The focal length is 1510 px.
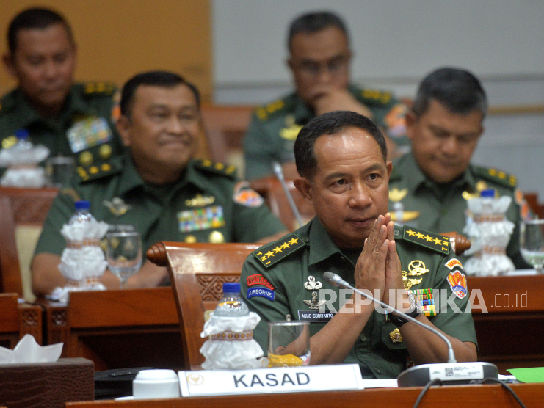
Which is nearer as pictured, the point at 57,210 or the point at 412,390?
the point at 412,390

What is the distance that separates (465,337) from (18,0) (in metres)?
6.92

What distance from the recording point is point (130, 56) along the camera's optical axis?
10145mm

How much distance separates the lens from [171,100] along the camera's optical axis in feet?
21.3

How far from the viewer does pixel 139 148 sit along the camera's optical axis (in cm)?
653

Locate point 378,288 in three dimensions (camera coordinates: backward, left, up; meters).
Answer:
(-3.44, -0.24, -0.19)

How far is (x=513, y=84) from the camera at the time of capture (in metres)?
10.0

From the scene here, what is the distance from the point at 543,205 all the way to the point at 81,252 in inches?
131

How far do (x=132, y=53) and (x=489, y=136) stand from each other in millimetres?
2450

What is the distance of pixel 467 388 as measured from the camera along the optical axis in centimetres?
270

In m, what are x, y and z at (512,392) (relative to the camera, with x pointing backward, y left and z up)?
(-2.66, -0.42, -0.33)

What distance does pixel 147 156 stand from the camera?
21.3 ft

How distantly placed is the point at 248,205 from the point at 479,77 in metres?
3.97

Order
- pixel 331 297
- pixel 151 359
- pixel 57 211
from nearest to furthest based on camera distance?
pixel 331 297
pixel 151 359
pixel 57 211

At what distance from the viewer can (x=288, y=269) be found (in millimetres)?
3924

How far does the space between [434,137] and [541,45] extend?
3.87 m

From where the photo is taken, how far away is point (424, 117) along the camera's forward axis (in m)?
6.38

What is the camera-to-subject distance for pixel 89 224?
17.4 feet

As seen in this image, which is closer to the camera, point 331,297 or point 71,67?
point 331,297

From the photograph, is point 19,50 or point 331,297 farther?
point 19,50

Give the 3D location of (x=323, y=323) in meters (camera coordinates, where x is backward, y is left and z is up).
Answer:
(-3.79, -0.13, -0.30)

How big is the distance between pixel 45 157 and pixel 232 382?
549cm

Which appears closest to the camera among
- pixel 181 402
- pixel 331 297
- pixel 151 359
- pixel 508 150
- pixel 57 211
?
pixel 181 402
